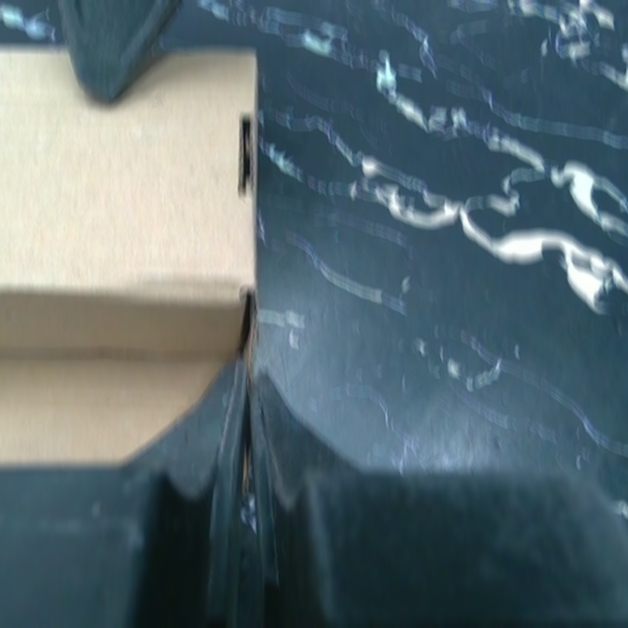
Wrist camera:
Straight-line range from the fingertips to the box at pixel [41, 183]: 0.082m.
